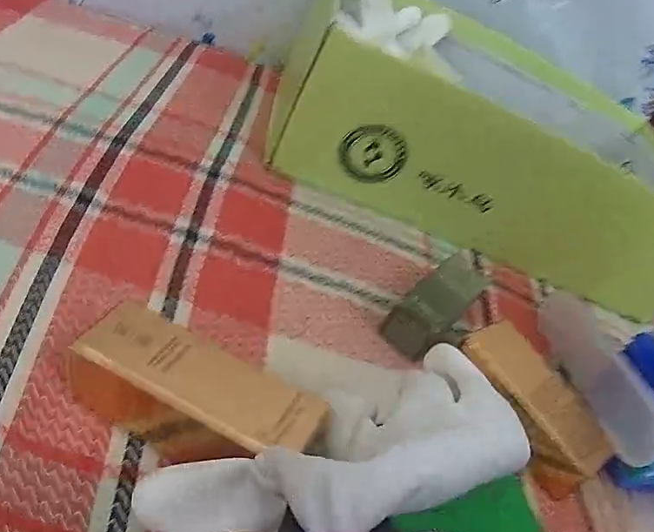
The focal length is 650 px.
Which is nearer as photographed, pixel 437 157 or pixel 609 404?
pixel 609 404

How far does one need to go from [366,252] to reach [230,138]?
100 mm

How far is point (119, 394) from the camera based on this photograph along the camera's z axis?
192 millimetres

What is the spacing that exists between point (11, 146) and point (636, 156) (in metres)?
0.44

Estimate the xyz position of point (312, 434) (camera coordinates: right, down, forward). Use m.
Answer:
(-0.005, 0.054, 0.202)

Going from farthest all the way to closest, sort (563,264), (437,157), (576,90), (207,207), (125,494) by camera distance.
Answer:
(576,90) > (563,264) > (437,157) > (207,207) > (125,494)

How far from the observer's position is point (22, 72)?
322 mm

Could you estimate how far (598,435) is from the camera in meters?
0.26

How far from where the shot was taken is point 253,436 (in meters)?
0.19

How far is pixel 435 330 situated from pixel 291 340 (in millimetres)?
61

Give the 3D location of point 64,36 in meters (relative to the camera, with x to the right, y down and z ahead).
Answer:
(-0.166, -0.151, 0.372)

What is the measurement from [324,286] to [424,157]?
3.66 inches

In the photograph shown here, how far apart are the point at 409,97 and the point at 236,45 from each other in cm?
20.3

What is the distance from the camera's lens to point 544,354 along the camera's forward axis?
33.0 centimetres

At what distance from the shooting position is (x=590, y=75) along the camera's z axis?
1.529 ft

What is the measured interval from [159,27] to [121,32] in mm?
54

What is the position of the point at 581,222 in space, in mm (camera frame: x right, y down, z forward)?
(147, -28, 355)

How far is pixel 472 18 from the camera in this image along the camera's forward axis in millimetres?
444

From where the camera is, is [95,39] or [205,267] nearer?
[205,267]

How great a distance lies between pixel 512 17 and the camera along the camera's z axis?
442mm

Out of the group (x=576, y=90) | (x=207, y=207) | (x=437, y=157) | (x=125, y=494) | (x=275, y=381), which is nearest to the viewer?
(x=125, y=494)

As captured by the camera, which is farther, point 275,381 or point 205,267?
point 205,267

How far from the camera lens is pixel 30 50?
13.49 inches
